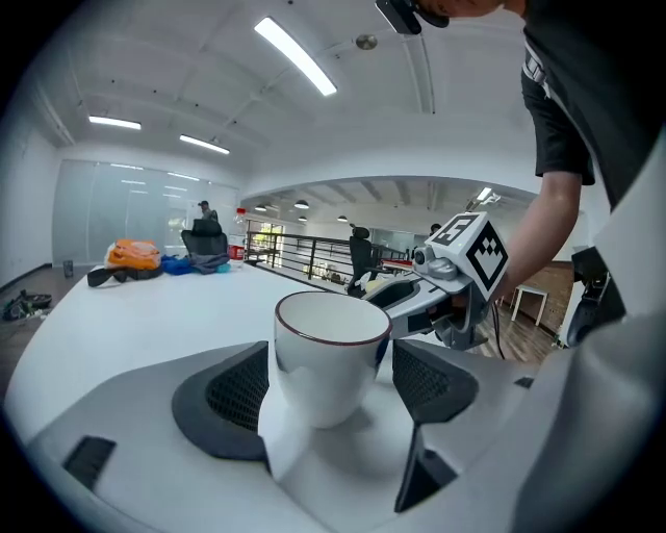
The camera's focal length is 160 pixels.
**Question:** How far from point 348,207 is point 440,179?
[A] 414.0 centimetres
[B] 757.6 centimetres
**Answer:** A

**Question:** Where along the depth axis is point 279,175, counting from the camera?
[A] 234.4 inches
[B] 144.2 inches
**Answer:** B

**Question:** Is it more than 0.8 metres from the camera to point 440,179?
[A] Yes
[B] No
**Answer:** A

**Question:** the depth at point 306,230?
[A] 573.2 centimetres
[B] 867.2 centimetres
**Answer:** A

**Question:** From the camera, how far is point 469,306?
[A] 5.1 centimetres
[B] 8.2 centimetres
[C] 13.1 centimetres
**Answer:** C

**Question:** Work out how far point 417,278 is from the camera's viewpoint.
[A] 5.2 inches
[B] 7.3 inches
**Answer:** B

